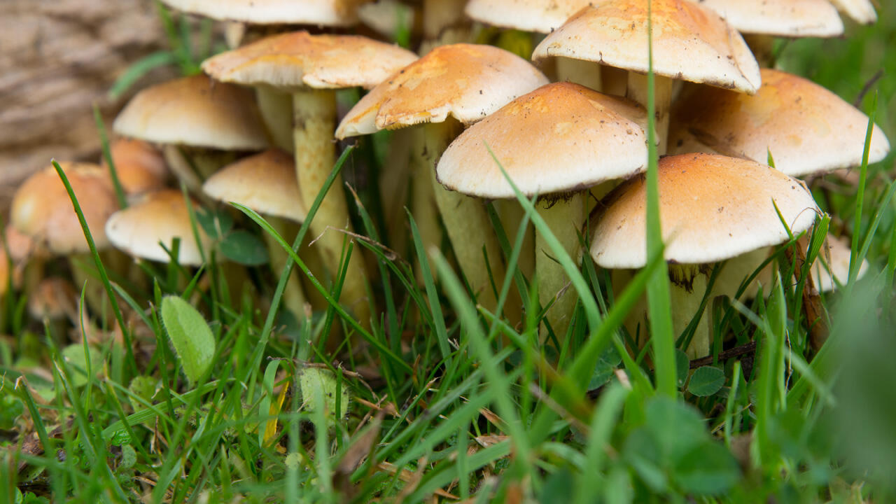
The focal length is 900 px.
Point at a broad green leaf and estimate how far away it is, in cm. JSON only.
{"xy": [188, 337], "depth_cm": 21.9}
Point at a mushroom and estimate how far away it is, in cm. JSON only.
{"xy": [316, 117], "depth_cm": 25.6}
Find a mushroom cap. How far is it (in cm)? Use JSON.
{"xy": [701, 213], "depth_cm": 18.5}
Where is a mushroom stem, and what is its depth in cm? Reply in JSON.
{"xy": [333, 201], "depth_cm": 26.5}
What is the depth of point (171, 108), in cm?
27.1
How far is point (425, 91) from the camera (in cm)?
20.8
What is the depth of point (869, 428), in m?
0.144
